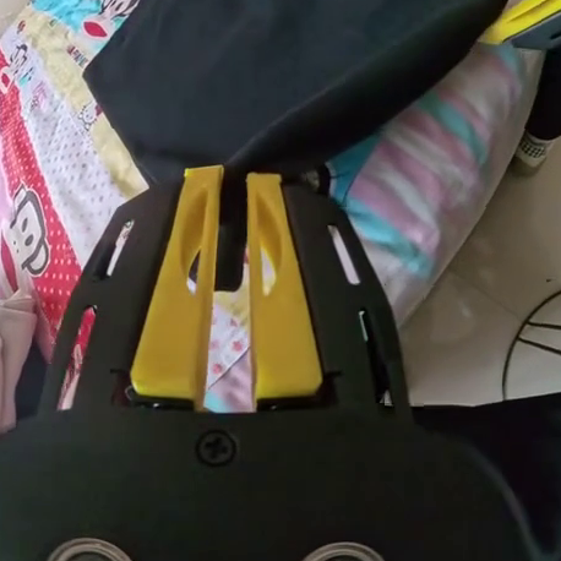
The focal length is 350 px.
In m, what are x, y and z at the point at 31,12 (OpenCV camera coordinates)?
(-0.972, -0.983, 0.820)

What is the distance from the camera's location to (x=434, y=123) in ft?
0.874

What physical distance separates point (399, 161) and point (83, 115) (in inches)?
20.67

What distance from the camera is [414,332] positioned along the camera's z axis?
3.012 ft

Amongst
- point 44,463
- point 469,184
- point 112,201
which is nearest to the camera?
point 44,463

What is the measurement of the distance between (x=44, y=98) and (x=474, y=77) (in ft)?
2.619

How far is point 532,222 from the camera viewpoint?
31.50 inches

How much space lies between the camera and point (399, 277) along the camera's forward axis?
0.309 metres

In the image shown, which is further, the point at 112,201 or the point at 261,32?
the point at 112,201

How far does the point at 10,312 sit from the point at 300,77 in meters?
0.492

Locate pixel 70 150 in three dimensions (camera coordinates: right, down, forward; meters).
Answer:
(-0.354, -0.203, 0.480)

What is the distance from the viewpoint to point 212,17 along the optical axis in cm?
33.8

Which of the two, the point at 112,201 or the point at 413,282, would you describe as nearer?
the point at 413,282

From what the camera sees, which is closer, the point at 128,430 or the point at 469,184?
the point at 128,430

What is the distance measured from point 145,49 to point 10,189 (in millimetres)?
443

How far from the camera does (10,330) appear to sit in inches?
15.77

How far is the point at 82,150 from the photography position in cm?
46.6

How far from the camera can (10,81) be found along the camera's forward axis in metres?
0.740

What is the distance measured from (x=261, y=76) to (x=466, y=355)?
86.5 centimetres

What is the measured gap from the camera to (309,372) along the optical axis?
73 mm

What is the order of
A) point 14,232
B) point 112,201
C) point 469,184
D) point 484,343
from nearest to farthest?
point 469,184
point 112,201
point 14,232
point 484,343

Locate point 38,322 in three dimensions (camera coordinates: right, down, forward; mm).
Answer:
(-366, 88, 461)

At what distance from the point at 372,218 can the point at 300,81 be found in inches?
5.69
